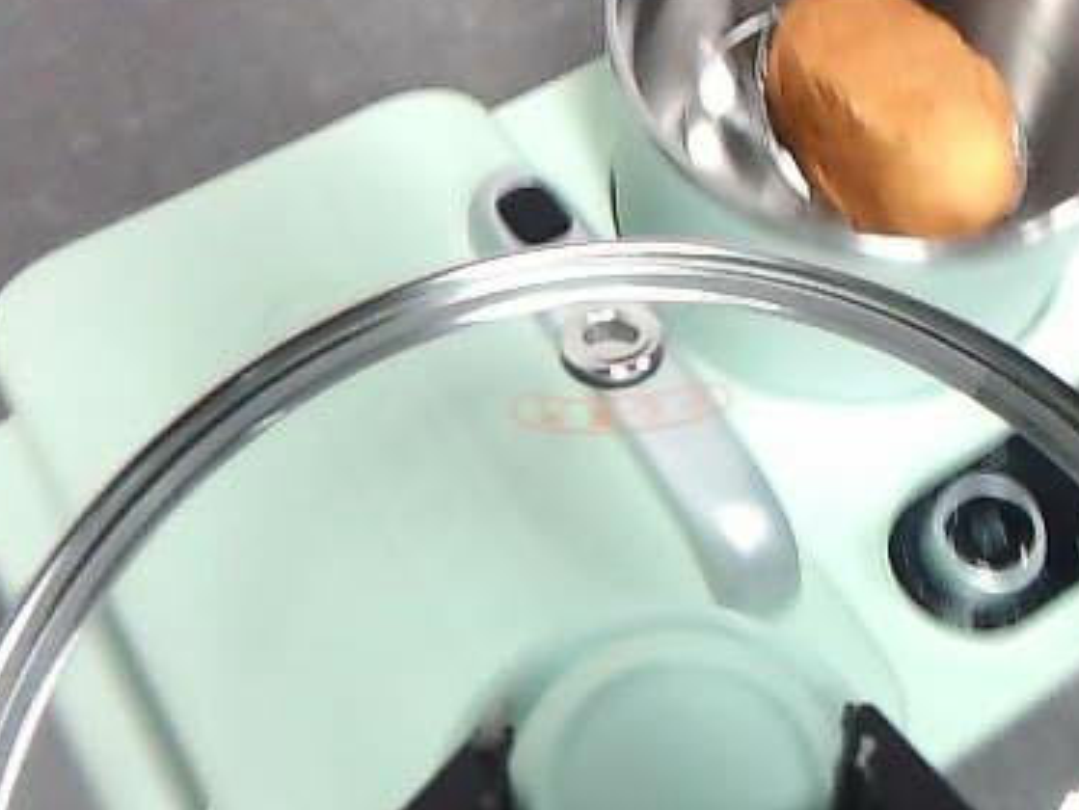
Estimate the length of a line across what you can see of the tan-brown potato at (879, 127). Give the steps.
Actual size ≈ 5.9 cm
Edge pixels: (817, 195), (963, 38)
Apparent size = √((963 - 817)² + (195 - 38)²) = 214 px
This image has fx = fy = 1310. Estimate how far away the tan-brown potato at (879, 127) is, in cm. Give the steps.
Depth = focal length × actual size / apparent size = 1310 × 5.9 / 214 = 36.1 cm
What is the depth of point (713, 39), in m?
0.402
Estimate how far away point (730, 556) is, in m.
0.194
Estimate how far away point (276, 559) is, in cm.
34.4
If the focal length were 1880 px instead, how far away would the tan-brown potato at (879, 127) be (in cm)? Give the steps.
Depth = focal length × actual size / apparent size = 1880 × 5.9 / 214 = 51.8 cm
